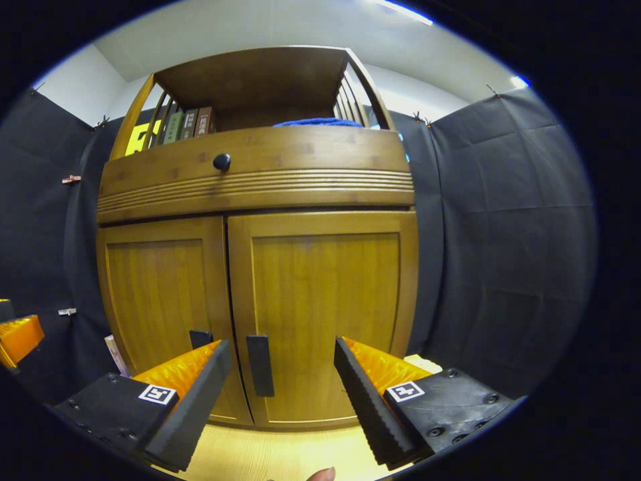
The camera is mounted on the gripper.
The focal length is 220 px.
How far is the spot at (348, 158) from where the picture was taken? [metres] 0.287 m.
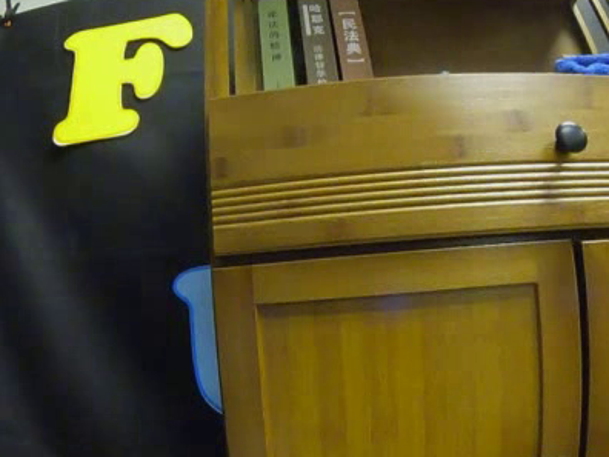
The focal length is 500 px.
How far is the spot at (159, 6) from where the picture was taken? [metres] 0.937 m.
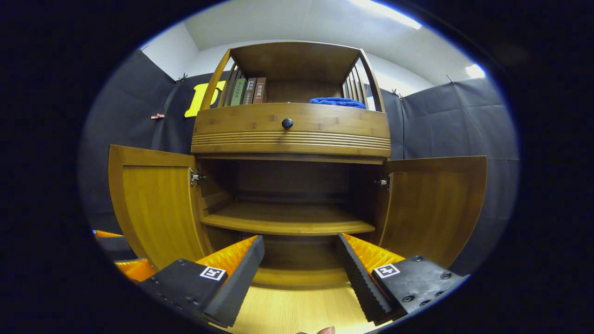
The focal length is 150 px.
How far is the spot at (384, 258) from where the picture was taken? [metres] 0.078 m.
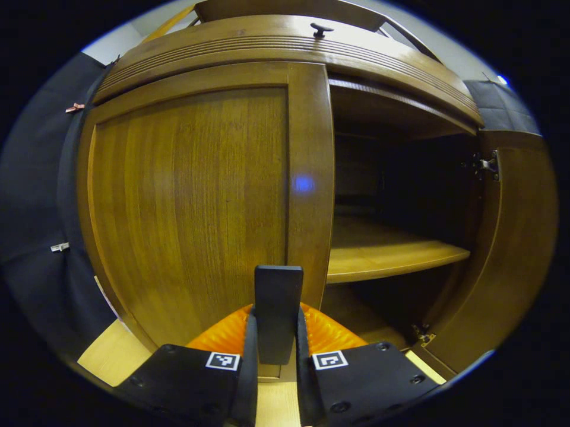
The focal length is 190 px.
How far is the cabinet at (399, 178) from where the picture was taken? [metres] 0.397 m.
